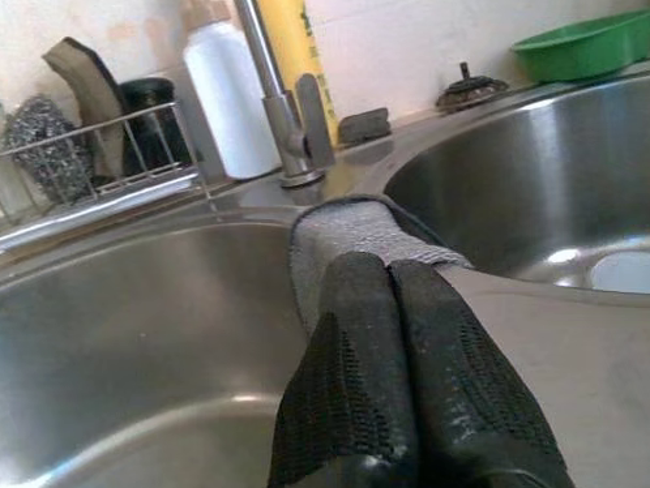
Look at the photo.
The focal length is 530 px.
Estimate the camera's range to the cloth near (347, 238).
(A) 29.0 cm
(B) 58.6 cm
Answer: A
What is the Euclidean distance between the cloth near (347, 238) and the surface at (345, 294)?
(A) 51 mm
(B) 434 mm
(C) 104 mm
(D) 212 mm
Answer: D
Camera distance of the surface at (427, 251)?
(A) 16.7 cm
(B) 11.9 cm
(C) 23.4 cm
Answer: C
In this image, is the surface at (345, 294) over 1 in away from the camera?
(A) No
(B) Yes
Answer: B
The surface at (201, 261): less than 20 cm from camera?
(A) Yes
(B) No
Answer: B
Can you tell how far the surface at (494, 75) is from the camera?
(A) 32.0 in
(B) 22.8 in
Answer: B
